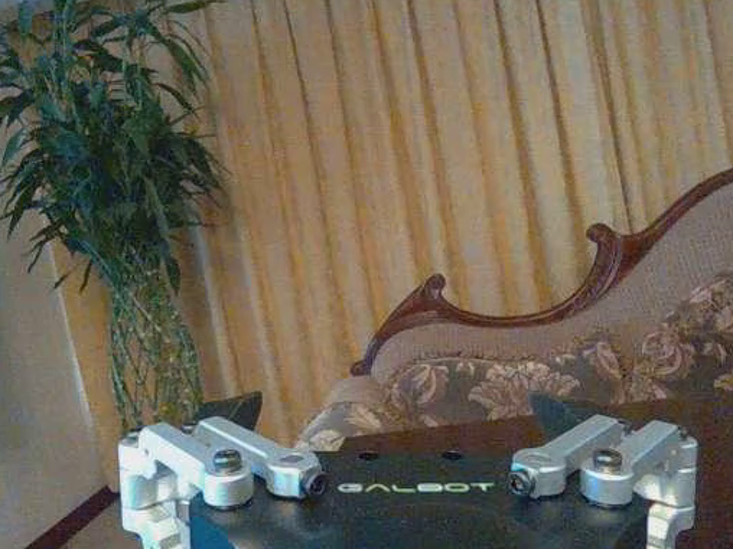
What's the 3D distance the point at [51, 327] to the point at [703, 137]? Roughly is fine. 10 feet
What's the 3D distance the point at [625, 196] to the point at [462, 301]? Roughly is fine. 3 feet
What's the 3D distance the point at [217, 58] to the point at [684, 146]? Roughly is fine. 7 feet
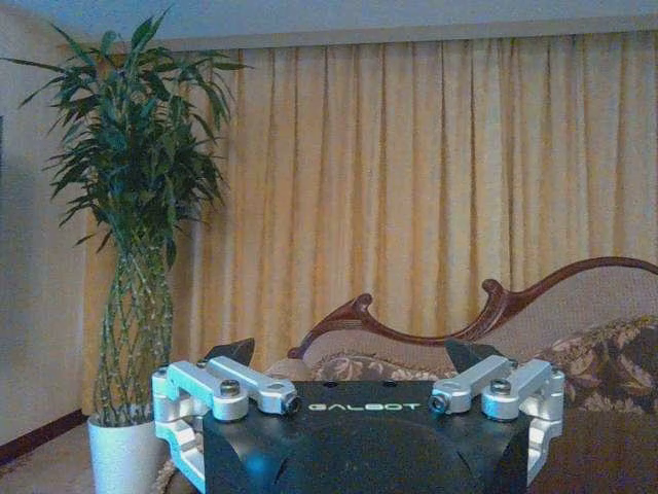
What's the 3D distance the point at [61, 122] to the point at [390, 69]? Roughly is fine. 6 feet
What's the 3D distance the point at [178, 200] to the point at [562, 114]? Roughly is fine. 7 feet
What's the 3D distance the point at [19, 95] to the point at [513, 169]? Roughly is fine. 9 feet
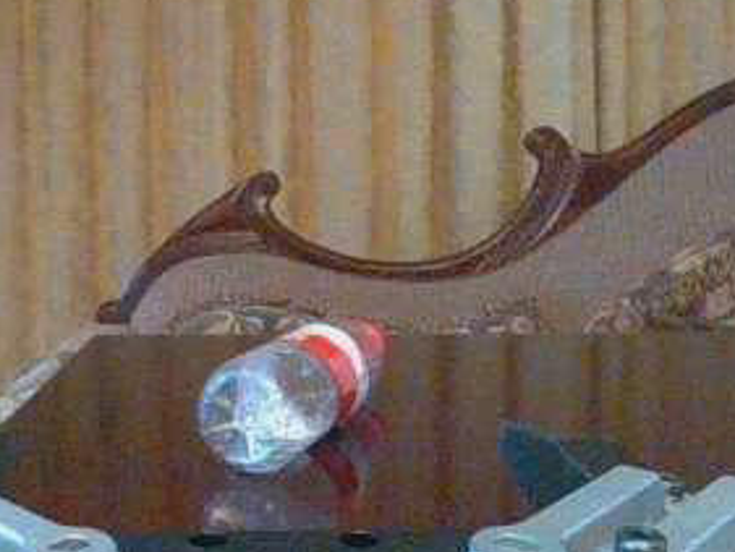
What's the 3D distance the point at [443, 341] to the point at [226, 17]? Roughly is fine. 6 feet
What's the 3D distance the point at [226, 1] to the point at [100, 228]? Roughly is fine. 2 feet
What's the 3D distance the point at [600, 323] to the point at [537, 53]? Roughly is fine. 3 feet
